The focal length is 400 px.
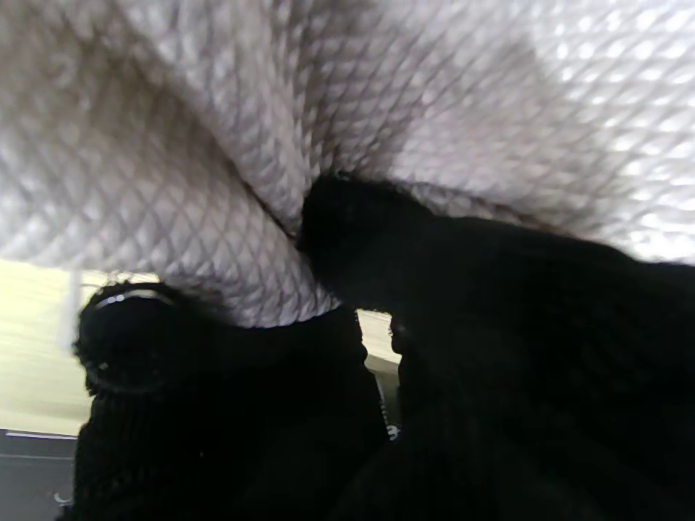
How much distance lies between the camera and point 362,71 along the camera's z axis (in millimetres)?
74

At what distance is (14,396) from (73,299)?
19.6 cm

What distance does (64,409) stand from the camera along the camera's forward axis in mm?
283

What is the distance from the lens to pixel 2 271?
4.58 inches

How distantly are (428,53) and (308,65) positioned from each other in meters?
0.02

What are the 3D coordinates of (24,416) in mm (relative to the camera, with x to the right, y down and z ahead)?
(-272, 132, 311)

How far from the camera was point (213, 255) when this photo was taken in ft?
0.23

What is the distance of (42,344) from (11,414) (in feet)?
0.70

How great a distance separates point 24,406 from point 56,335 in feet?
0.60

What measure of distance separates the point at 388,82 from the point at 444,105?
1.2cm

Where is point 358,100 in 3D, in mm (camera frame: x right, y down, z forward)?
(2, -32, 79)

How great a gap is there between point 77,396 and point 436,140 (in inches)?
11.31

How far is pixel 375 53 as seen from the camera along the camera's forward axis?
0.07m

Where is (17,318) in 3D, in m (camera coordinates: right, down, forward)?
(-0.131, 0.023, 0.146)

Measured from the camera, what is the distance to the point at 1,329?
0.16 metres

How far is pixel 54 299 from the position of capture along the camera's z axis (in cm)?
13.4

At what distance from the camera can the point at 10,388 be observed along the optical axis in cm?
23.6

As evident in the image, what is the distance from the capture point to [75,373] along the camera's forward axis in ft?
0.69
